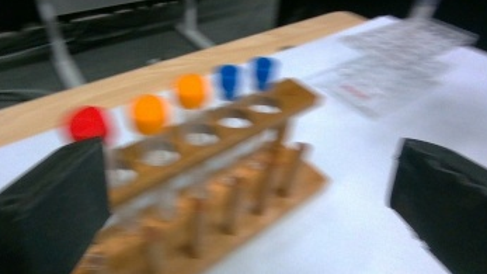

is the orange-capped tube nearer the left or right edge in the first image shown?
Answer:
Left
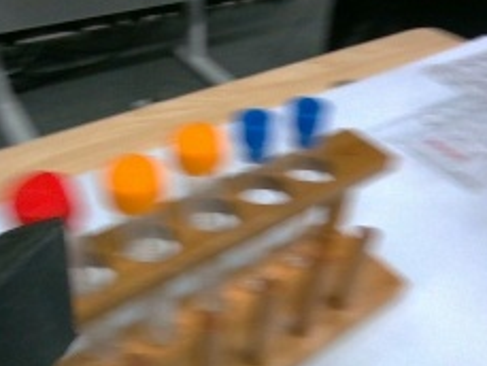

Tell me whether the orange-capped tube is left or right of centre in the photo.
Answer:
Left
